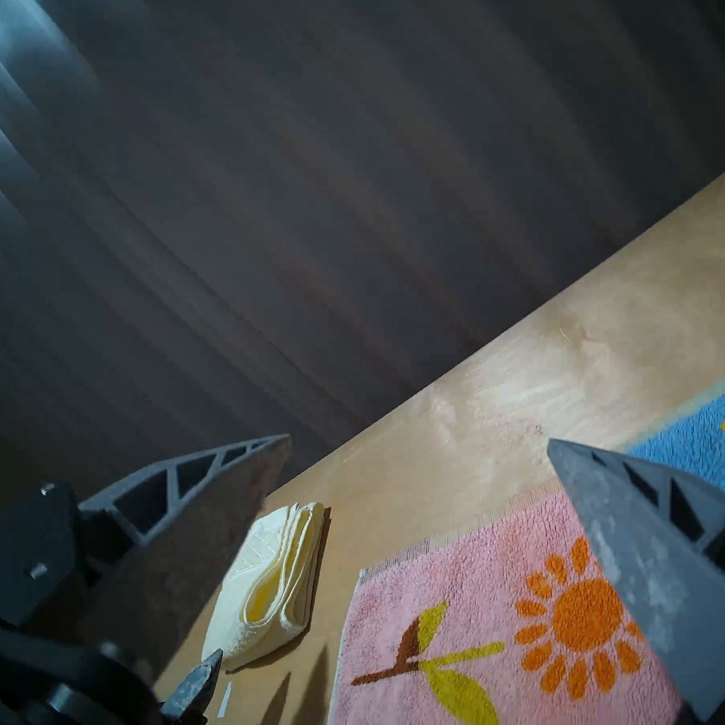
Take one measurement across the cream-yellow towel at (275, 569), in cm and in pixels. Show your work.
Real size ≈ 18.9 cm
Endpoints: (245, 664), (296, 505)
Size in pixels = √((296 − 245)² + (664 − 505)²) = 167 px
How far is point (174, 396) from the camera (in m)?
1.299
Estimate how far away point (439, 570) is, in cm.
29.4
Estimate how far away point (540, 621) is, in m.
0.213
